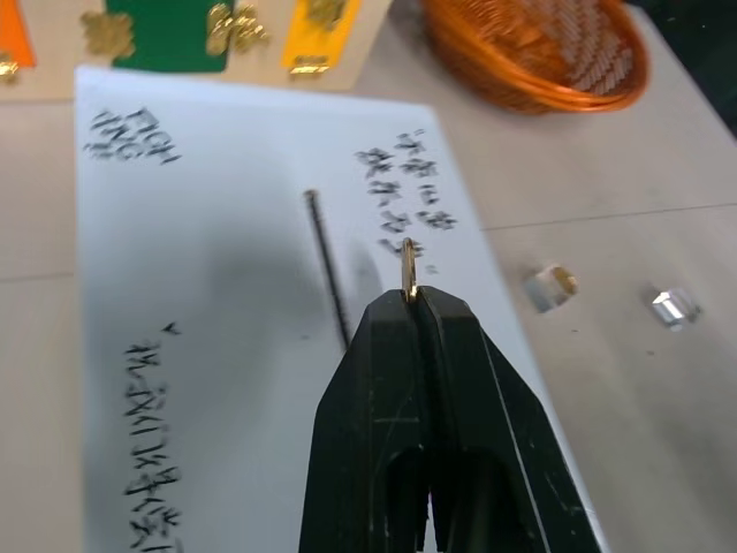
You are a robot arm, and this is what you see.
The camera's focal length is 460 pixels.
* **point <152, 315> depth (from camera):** 4.2 in.
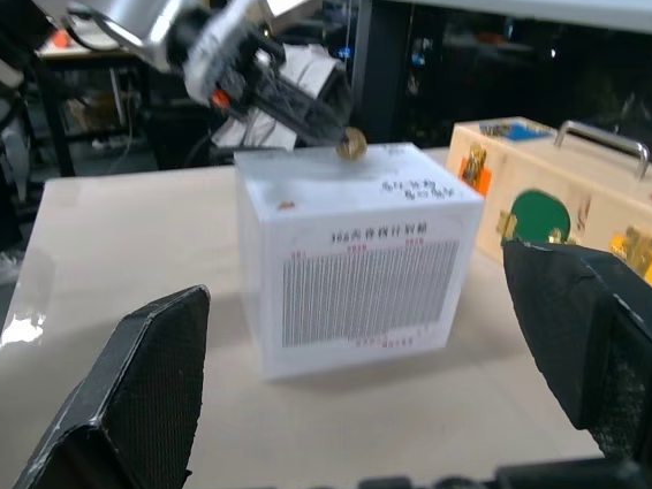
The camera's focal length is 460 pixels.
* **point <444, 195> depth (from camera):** 12.8 in.
